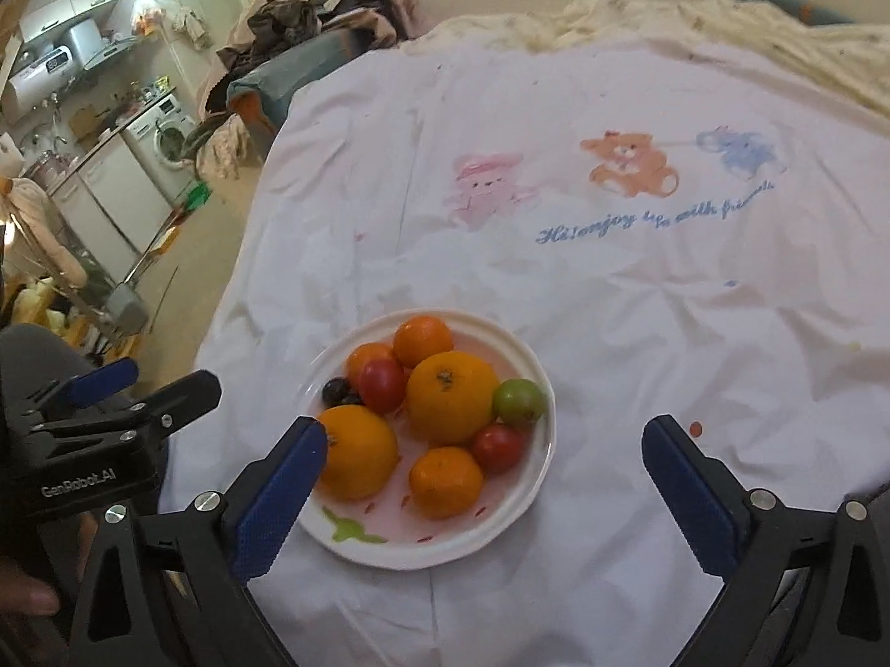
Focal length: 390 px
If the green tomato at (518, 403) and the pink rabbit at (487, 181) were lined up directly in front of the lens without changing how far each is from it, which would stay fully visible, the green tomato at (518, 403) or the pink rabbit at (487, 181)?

The green tomato.

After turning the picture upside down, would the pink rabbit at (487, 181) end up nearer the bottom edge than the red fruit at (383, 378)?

Yes.

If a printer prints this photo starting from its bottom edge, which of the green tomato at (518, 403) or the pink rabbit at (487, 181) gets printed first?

The green tomato.

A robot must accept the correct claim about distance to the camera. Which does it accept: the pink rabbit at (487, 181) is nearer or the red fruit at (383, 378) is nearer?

The red fruit is nearer.

